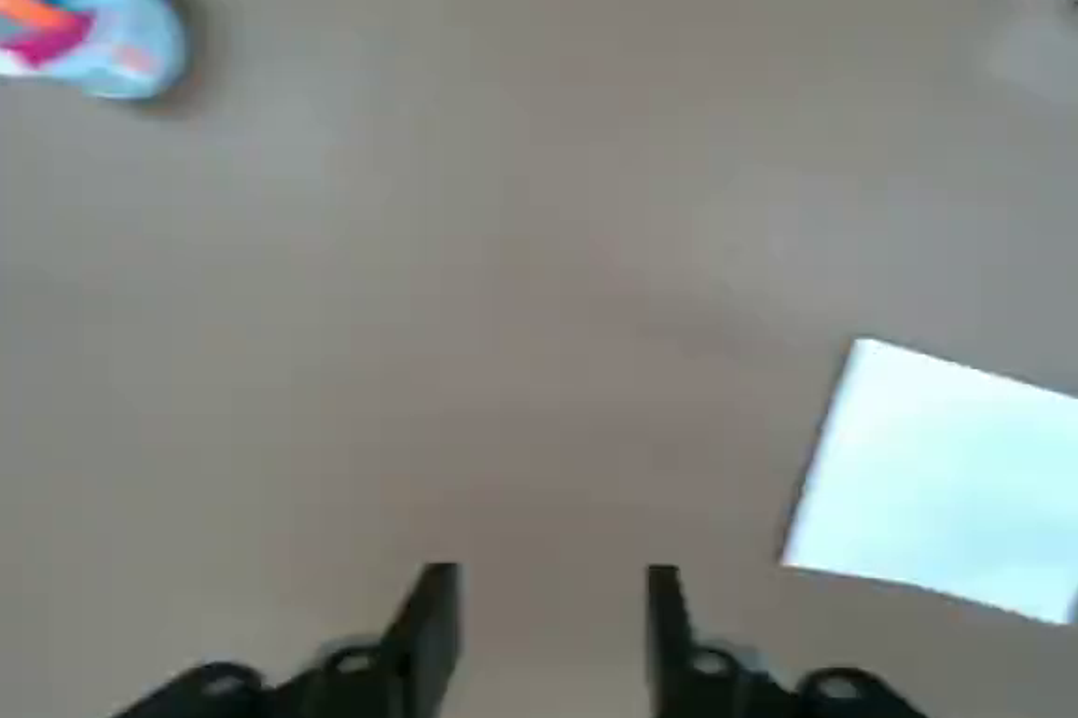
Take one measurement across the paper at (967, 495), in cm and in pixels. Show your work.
Real size ~ 20.9 cm
Edges: (940, 591), (1002, 376)
Size in the image = sqrt((1002 - 940)**2 + (591 - 376)**2) = 224 px
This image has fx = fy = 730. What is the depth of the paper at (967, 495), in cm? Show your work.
Depth = focal length * real size / size in the image = 730 * 20.9 / 224 = 68.1 cm
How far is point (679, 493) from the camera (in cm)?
61.6
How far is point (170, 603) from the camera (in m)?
0.561
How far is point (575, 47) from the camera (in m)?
0.531
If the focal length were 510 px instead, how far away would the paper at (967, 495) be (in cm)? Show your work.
Depth = focal length * real size / size in the image = 510 * 20.9 / 224 = 47.6 cm
